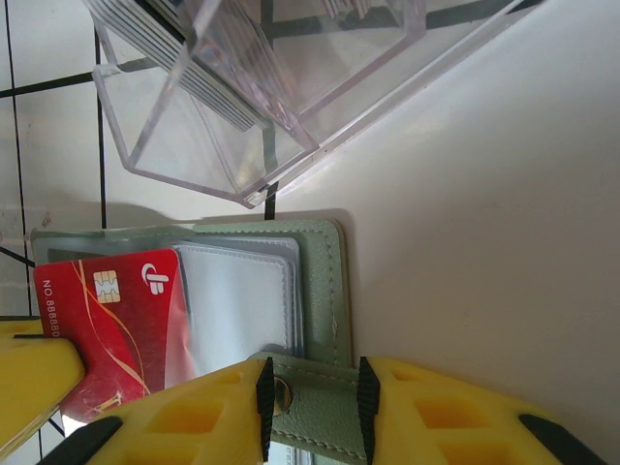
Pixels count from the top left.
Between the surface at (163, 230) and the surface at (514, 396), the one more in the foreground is the surface at (514, 396).
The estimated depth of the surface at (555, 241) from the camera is 7.1cm.
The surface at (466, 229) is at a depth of 8.0cm.
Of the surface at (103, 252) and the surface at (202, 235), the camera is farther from the surface at (103, 252).
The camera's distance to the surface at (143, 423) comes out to 6.2cm.
